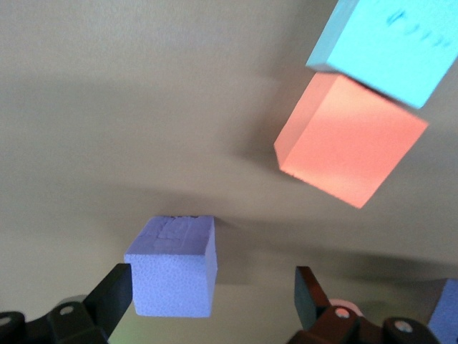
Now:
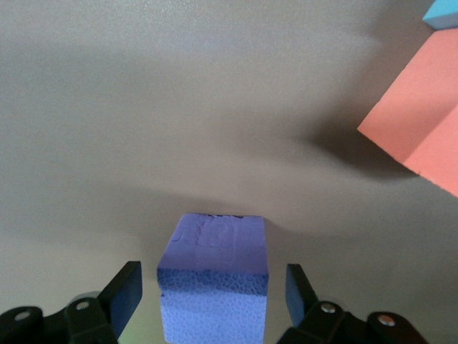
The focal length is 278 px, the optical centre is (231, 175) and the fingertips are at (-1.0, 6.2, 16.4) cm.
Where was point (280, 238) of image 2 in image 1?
[228, 232]
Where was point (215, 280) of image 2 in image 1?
[166, 261]
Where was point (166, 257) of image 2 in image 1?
[132, 247]
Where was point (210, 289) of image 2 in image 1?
[164, 268]
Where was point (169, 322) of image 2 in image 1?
[137, 297]
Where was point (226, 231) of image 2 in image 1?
[181, 227]
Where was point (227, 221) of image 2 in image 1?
[184, 220]
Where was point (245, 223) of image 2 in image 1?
[198, 221]
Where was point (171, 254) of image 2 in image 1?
[136, 245]
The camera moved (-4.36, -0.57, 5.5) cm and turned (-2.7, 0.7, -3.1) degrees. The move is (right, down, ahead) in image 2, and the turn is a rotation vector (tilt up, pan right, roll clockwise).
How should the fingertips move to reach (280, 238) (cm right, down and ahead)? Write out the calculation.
Same point in image 1: (228, 232)
Lens distortion: small
Without the rotation = (228, 232) rotated by (2.7, -0.7, 3.1) degrees = (222, 218)
Shift in x = 222 - 280 = -58 px
Pixels from centre = 222 - 231 = -9 px
Depth = (focal length * move right - pixels from centre * move ahead) / shift = (278 * (-4.36) - (-9) * 5.5) / (-58) = (-1212.08 - (-49.5)) / (-58) = -1162.58 / (-58) = 20.0 cm
Right of the camera = (x - centre x) * depth / focal length = (280 - 231) * 20.0 / 278 = 3.5 cm
Down from the camera = (y - centre y) * depth / focal length = (238 - 175) * 20.0 / 278 = 4.5 cm
Offset = (right, down, depth) - fingertips = (3.5, 4.5, 20.0) - (-1.0, 6.2, 16.4) = (4.5, -1.7, 3.6) cm
If I closed now, would that point be between the fingertips? no
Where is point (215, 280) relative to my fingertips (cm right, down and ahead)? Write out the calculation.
Same point in image 1: (166, 261)
Lens distortion: small
Without the rotation = (166, 261) rotated by (2.7, -0.7, 3.1) degrees = (159, 243)
Shift in x = 159 - 215 = -56 px
Pixels from centre = 159 - 231 = -72 px
Depth = (focal length * move right - pixels from centre * move ahead) / shift = (278 * (-4.36) - (-72) * 5.5) / (-56) = (-1212.08 - (-396)) / (-56) = -816.08 / (-56) = 14.6 cm
Right of the camera = (x - centre x) * depth / focal length = (215 - 231) * 14.6 / 278 = -0.8 cm
Down from the camera = (y - centre y) * depth / focal length = (280 - 175) * 14.6 / 278 = 5.5 cm
Offset = (right, down, depth) - fingertips = (-0.8, 5.5, 14.6) - (-1.0, 6.2, 16.4) = (0.2, -0.7, -1.8) cm
If I closed now, would that point be between the fingertips? yes
